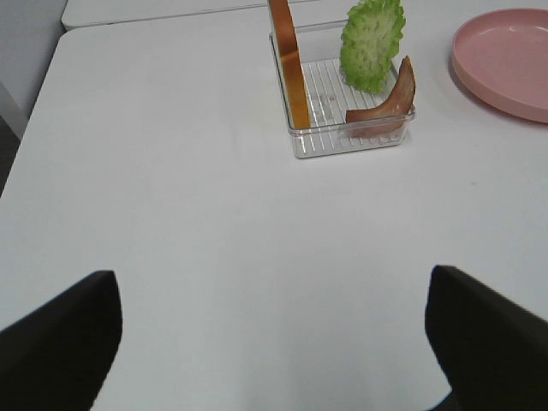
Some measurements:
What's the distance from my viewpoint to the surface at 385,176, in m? 0.451 metres
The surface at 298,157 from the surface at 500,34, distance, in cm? 34.2 centimetres
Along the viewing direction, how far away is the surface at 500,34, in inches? 22.6 inches
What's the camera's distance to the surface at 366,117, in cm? 48.6 centimetres
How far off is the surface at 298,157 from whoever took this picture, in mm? 473 millimetres
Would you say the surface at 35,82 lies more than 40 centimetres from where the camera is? yes
